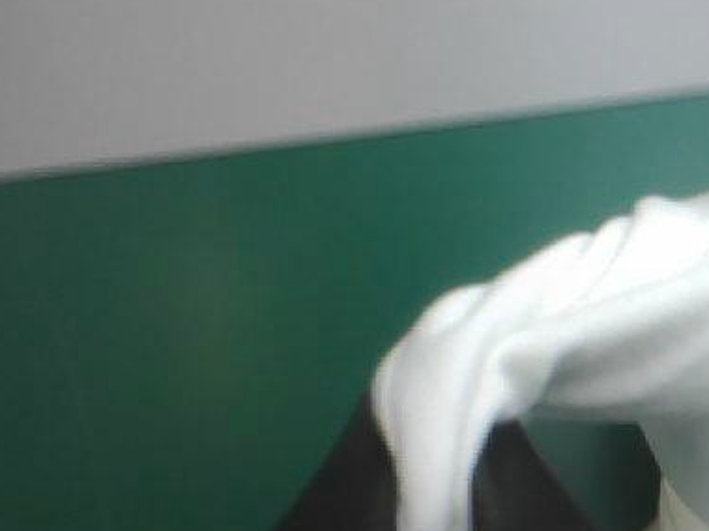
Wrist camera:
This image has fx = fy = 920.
<question>Which is nearest the camera out of pixel (358,356) and pixel (234,159)? Return JSON.</question>
<answer>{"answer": "pixel (358,356)"}</answer>
<question>Tell me how far into the scene pixel (88,292) sits, measured from the camera. Give it in centimetres. Return JSON.</question>
<answer>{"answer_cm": 49.0}</answer>
<question>What distance is pixel (14,258) from the camera at, in centimetres? Return JSON.</question>
<answer>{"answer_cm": 51.2}</answer>
<question>please estimate depth for pixel (51,451)
Give it in centimetres. Return JSON.</question>
<answer>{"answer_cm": 45.1}</answer>
<question>How far into the scene is pixel (70,131), counting from the camera, in centimetres? Return JSON.</question>
<answer>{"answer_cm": 54.3}</answer>
